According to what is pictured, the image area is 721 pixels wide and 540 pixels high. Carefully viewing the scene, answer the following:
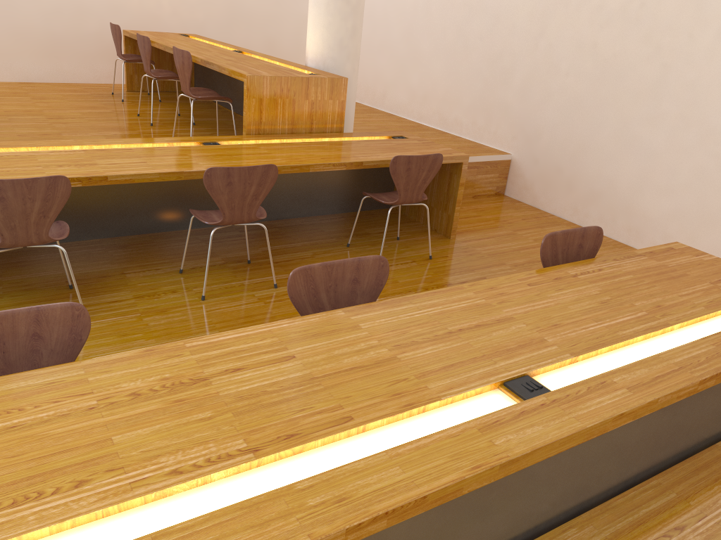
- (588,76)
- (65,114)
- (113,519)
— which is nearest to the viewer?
(113,519)

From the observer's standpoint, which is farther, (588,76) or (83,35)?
(83,35)

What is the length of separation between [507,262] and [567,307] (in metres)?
2.03

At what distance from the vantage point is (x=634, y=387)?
1.68 m

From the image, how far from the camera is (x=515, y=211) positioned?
5.23 meters

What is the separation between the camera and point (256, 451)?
4.27ft

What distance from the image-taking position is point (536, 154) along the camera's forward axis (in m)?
5.31

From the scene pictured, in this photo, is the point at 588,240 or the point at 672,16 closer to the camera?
the point at 588,240

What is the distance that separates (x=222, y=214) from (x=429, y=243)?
1432mm

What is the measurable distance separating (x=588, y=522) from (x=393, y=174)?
2.37 m

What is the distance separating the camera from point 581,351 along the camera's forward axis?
1.83 meters

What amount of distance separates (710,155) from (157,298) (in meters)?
3.57

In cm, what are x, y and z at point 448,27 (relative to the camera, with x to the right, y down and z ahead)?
(85, -233, 600)

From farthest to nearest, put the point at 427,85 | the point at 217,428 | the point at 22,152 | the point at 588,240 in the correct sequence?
the point at 427,85 → the point at 22,152 → the point at 588,240 → the point at 217,428

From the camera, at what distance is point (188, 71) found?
4.27m

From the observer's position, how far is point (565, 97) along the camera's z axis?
499 cm

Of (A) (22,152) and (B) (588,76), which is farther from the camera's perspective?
(B) (588,76)

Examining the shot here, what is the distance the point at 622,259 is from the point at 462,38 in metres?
3.90

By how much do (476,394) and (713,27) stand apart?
11.8 feet

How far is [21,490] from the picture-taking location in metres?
1.14

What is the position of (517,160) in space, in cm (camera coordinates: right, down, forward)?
(139, -96, 550)

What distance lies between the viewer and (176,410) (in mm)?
1398

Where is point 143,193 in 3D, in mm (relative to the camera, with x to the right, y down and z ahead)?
(-1341, -472, 3855)
